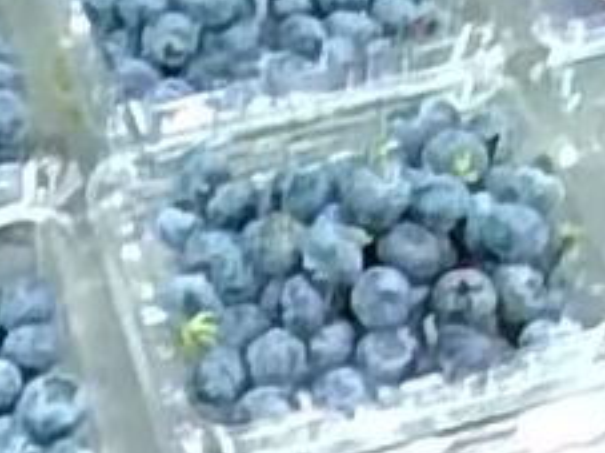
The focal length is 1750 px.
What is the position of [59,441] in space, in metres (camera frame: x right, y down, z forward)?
(-0.058, 0.051, 0.418)

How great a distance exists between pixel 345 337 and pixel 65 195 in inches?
3.90

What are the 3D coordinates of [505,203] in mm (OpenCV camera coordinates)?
(53, -6, 453)

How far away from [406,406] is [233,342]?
0.161 ft

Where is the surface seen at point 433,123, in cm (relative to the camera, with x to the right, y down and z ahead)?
(3.5, -2.8, 47.2)

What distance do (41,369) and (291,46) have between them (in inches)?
5.56

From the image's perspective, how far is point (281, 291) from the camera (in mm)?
445

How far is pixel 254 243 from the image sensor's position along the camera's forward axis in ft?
1.517

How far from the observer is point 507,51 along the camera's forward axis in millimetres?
510

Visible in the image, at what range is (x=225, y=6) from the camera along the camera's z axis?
525 millimetres

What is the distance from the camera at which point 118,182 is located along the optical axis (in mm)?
487

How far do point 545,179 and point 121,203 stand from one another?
0.387 ft

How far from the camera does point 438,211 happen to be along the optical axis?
17.62 inches

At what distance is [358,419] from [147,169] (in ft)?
0.344

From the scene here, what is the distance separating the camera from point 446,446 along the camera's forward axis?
16.93 inches

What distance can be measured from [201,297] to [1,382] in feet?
0.187

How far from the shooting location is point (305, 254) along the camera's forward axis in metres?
0.438

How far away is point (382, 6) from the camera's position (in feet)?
1.744
